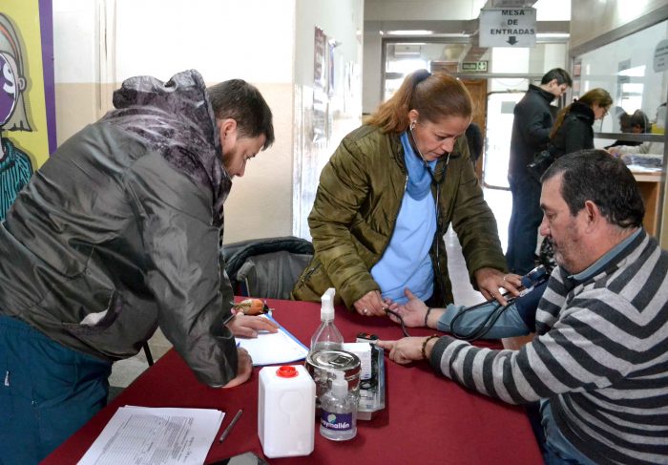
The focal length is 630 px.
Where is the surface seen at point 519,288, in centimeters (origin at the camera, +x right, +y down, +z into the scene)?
(53, 16, 182)

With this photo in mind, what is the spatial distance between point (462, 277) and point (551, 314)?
3669mm

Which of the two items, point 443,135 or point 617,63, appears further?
point 617,63

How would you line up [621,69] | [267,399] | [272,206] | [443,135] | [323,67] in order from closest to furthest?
[267,399]
[443,135]
[272,206]
[323,67]
[621,69]

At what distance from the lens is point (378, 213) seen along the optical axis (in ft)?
6.24

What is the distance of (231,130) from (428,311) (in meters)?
0.81

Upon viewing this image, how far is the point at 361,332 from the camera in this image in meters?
1.68

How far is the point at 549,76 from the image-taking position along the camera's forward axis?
5.05 metres

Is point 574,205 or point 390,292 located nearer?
point 574,205

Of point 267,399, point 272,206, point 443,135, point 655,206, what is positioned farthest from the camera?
point 655,206

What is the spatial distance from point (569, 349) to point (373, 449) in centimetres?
42

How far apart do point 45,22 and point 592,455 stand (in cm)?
274

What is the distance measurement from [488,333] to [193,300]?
92 centimetres

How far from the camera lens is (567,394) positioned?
4.53 feet

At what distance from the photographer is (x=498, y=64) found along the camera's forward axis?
12.2m

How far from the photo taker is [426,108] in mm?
1844

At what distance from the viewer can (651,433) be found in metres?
1.25

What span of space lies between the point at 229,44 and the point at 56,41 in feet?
2.74

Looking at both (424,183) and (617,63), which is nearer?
(424,183)

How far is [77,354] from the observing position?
1.29m

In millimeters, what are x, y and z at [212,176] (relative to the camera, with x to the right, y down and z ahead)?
(-229, -106, 1193)

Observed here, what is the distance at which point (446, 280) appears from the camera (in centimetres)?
202

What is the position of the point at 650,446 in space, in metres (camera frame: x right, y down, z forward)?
(0.62, 0.42, 1.25)
